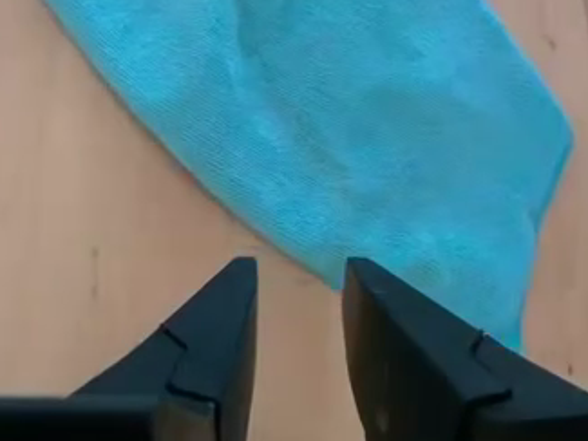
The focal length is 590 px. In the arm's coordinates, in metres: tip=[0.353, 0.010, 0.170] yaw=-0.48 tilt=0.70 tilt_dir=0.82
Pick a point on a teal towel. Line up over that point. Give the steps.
Teal towel: pixel (281, 56)
Going straight down, the gripper lands at: (192, 344)
Error right in the image ≈ 0.044 m
Error up in the image ≈ 0.153 m
Image right, in the arm's axes = (cos(yaw), sin(yaw)) = (cos(-0.48), sin(-0.48)) = (0.887, -0.462)
Image up, in the arm's axes = (-sin(yaw), cos(yaw)) = (0.462, 0.887)
Move = error right × image right + error up × image up = 0.044 × (0.887, -0.462) + 0.153 × (0.462, 0.887) = (0.110, 0.115) m
Goal = tip + move = (0.353, 0.010) + (0.110, 0.115) = (0.463, 0.125) m
Distance to move = √(0.110² + 0.115²) = 0.159 m
Lined up already (within 0.02 m)? 0.159 ≥ 0.02, so no
